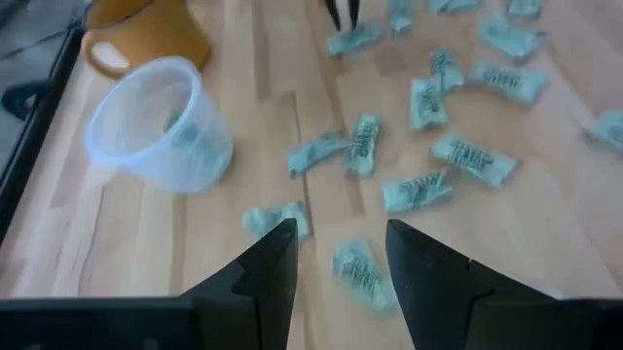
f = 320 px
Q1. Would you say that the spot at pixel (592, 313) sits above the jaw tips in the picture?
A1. no

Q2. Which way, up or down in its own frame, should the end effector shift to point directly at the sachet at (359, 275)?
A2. down

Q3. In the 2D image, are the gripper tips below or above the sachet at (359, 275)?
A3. above

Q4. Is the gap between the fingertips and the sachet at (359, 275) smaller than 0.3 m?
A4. yes

